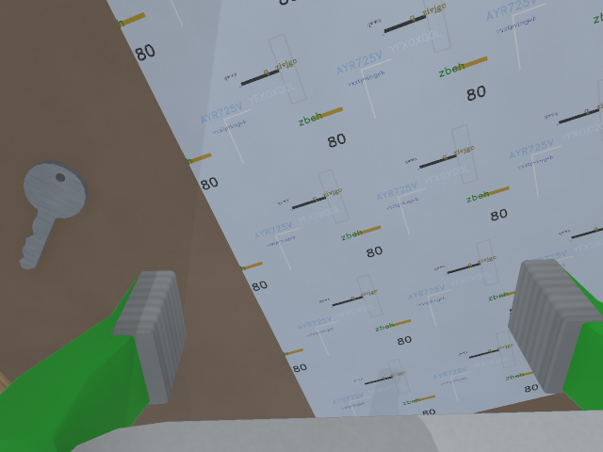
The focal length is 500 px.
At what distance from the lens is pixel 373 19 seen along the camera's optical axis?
0.18 metres

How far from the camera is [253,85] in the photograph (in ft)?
0.65

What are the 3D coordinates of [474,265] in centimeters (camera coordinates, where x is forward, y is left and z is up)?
(23.8, -8.2, -1.9)

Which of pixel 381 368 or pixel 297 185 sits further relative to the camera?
pixel 381 368

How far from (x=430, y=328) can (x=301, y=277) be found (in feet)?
0.24

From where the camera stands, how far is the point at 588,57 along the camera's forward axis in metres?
0.19

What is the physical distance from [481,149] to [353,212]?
60mm

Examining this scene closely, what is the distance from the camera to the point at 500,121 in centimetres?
20.4

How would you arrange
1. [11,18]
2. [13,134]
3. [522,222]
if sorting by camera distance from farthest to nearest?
1. [522,222]
2. [13,134]
3. [11,18]

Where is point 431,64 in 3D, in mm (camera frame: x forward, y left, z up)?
(193, -50, 62)

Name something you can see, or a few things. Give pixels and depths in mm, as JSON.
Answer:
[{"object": "key", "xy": [51, 202], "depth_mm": 218}]

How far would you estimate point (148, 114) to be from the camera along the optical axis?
0.20 meters

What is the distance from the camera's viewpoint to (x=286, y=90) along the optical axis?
0.648ft

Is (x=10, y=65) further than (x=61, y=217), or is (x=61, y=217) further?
(x=61, y=217)

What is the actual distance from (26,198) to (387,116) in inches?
6.32

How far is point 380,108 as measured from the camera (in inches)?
7.92

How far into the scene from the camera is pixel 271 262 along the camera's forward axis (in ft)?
0.78
